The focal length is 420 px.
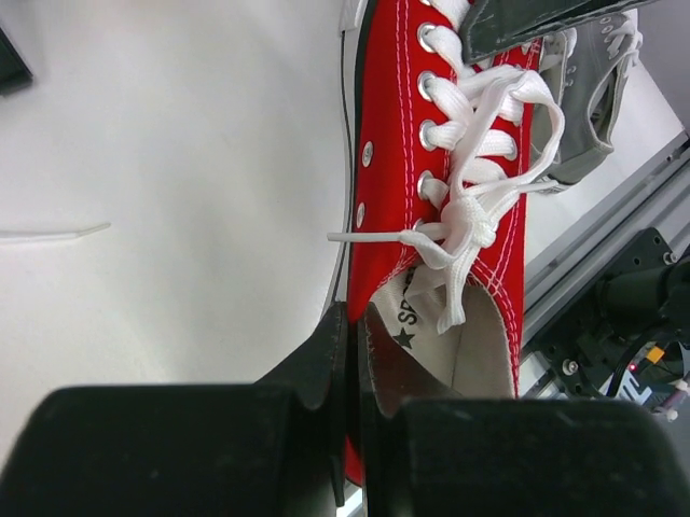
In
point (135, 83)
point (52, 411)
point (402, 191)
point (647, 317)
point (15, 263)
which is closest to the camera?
point (52, 411)

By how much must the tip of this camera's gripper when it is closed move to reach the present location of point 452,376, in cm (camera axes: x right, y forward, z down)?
(3.6, 0.2, 2.3)

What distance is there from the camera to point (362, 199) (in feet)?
0.446

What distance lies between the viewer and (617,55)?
0.353 m

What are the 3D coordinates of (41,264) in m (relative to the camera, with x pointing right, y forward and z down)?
(-0.190, 0.256, 0.003)

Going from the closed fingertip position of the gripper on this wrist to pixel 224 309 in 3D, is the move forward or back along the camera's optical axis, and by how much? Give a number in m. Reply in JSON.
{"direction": "forward", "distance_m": 0.136}

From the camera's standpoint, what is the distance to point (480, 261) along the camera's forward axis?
5.19 inches

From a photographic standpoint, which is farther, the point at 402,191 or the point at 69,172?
the point at 69,172

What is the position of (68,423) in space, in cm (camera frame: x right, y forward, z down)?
(-2.2, 3.3, 1.3)

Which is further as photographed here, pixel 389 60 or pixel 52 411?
pixel 389 60

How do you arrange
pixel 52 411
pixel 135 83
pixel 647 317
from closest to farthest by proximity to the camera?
pixel 52 411 → pixel 135 83 → pixel 647 317

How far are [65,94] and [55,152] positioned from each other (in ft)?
0.138

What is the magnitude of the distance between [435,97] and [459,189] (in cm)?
3.1

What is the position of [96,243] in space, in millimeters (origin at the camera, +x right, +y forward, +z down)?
(-163, 268, -10)

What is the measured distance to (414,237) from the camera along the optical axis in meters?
0.121

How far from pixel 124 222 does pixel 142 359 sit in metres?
0.090

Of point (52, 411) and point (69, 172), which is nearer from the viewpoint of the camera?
point (52, 411)

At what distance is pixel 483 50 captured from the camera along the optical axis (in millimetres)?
143

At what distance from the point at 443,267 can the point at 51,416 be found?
103mm

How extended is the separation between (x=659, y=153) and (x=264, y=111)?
1.427 ft

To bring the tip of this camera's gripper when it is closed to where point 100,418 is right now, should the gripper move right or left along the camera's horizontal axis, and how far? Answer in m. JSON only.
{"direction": "left", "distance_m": 0.021}

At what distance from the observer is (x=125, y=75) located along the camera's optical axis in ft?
0.962

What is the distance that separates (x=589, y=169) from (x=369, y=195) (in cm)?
30.4

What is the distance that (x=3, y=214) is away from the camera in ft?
0.835

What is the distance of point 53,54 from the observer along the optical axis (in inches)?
11.05

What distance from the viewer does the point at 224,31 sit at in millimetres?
323

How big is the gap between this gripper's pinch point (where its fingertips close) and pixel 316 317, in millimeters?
159
